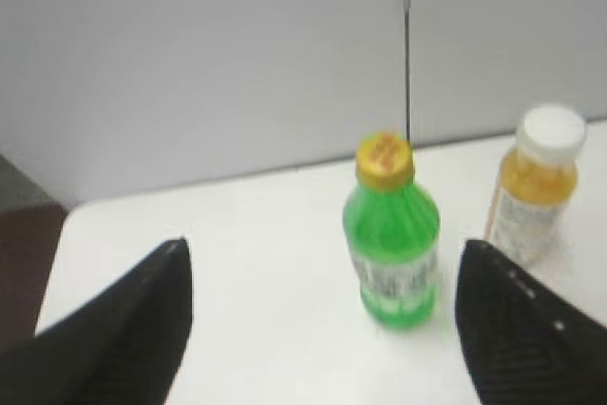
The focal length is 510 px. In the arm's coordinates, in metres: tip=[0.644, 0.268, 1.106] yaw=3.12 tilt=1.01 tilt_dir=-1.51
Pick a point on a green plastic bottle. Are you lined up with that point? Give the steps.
Green plastic bottle: at (392, 236)
Going straight down, the gripper lands: below the picture
Offset right in the picture ≈ 0.025 m
Offset up in the picture ≈ 0.095 m
Picture right, in the arm's axes = (cos(yaw), sin(yaw)) = (cos(3.12), sin(3.12)) = (-1.000, 0.022)
Picture up, in the arm's axes = (-sin(yaw), cos(yaw)) = (-0.022, -1.000)
Move = offset right * picture right + offset up * picture up = 0.025 * (-1.000, 0.022) + 0.095 * (-0.022, -1.000) = (-0.027, -0.094) m
Goal = tip + move = (0.644, 0.268) + (-0.027, -0.094) = (0.617, 0.174) m
Length of the move = sqrt((-0.027)^2 + (-0.094)^2) = 0.098 m
Lined up (within 0.02 m)? 0.098 >= 0.02, so no
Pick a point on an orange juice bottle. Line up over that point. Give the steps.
Orange juice bottle: at (535, 186)
Going straight down, the gripper lands: below the picture
Offset right in the picture ≈ 0.129 m
Offset up in the picture ≈ 0.147 m
Picture right, in the arm's axes = (cos(yaw), sin(yaw)) = (cos(3.12), sin(3.12)) = (-1.000, 0.022)
Picture up, in the arm's axes = (-sin(yaw), cos(yaw)) = (-0.022, -1.000)
Move = offset right * picture right + offset up * picture up = 0.129 * (-1.000, 0.022) + 0.147 * (-0.022, -1.000) = (-0.132, -0.144) m
Goal = tip + move = (0.644, 0.268) + (-0.132, -0.144) = (0.512, 0.124) m
Length of the move = sqrt((-0.132)^2 + (-0.144)^2) = 0.195 m
Already lined up (within 0.02 m)? 0.195 >= 0.02, so no
